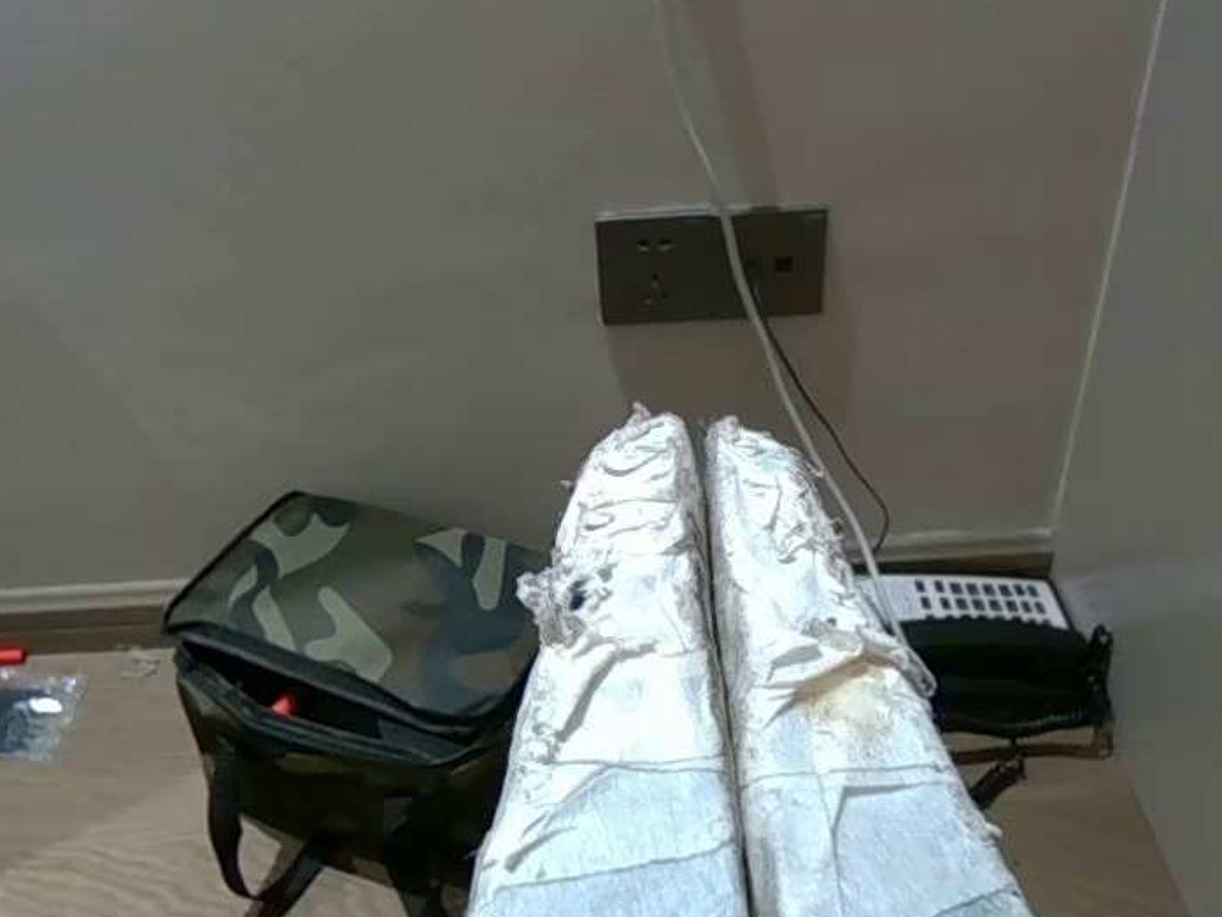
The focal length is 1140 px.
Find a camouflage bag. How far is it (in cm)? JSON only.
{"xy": [349, 625], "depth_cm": 85.4}
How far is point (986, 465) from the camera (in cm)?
100.3
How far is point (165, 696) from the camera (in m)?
1.060
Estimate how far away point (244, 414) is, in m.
0.958
